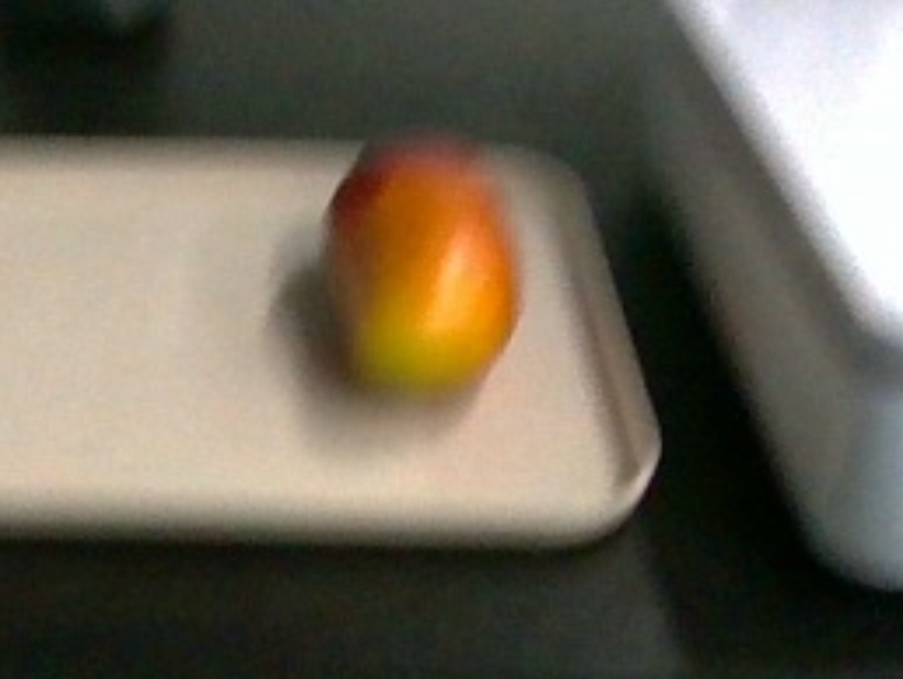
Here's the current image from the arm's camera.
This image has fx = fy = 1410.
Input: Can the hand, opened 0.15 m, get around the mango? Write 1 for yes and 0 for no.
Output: 1
